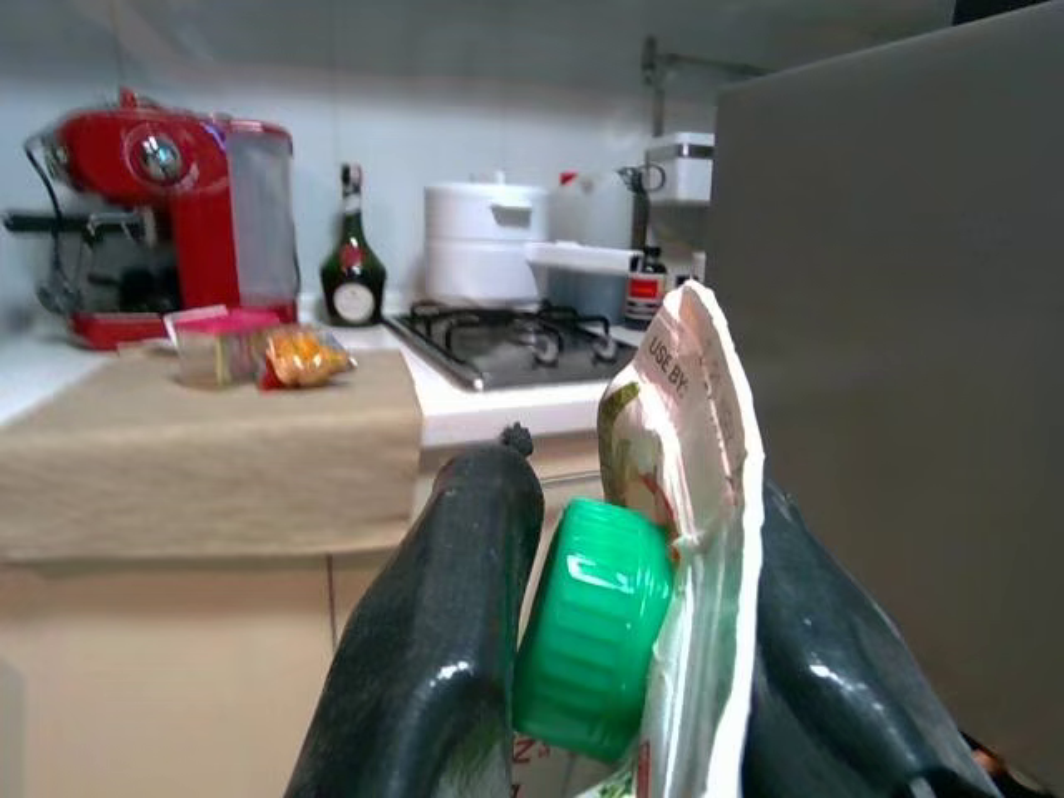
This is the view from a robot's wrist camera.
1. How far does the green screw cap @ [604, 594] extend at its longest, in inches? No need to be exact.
About 1 inch, I think.
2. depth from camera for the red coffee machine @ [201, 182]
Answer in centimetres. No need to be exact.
79 centimetres from the camera.
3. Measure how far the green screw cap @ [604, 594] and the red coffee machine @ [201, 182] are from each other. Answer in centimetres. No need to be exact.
It comes to 87 centimetres.
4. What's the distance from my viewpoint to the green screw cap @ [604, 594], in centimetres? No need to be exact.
The camera is 8 centimetres from the green screw cap @ [604, 594].
